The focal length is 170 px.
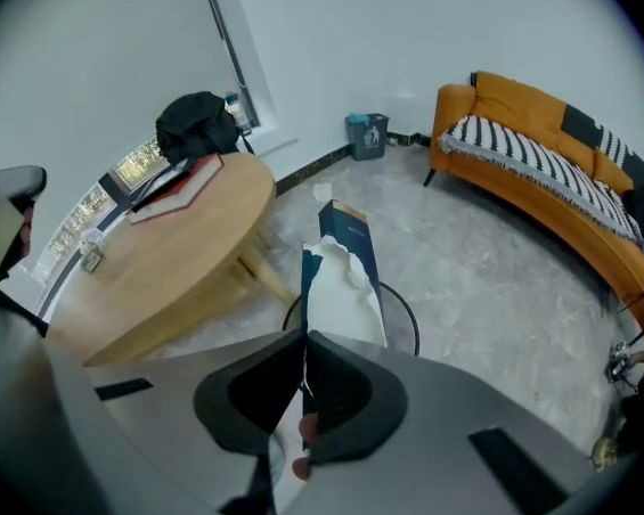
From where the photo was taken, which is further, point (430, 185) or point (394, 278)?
point (430, 185)

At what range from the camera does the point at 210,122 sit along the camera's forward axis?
0.553 meters

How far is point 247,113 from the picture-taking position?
77.4 cm

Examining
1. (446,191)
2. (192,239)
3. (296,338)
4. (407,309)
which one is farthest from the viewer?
(446,191)

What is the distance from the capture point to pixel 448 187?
0.828m

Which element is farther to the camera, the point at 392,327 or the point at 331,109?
the point at 331,109

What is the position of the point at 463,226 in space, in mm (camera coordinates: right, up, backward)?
(647, 136, -666)

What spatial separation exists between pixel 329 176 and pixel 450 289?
0.919 metres

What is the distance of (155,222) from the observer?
26.2 centimetres

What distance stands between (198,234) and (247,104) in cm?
104.6

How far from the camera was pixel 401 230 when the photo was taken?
0.710 meters

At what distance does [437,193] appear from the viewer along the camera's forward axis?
814mm

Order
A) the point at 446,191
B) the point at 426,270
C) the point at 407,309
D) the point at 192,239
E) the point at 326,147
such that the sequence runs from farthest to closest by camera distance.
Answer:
the point at 326,147 > the point at 446,191 > the point at 426,270 > the point at 407,309 > the point at 192,239

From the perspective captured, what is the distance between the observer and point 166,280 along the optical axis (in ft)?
0.521

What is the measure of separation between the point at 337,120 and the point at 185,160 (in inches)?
39.29

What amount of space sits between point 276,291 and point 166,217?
26.8 cm

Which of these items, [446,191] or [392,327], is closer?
[392,327]

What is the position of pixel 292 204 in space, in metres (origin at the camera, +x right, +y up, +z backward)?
(-0.166, 0.302, -0.941)

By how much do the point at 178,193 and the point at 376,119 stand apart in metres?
1.182

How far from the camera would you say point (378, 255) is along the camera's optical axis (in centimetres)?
65.7

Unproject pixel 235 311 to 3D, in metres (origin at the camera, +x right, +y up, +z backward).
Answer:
(-0.339, -0.217, -0.618)

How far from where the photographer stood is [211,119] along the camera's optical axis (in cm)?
55.1

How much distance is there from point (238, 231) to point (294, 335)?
0.463ft
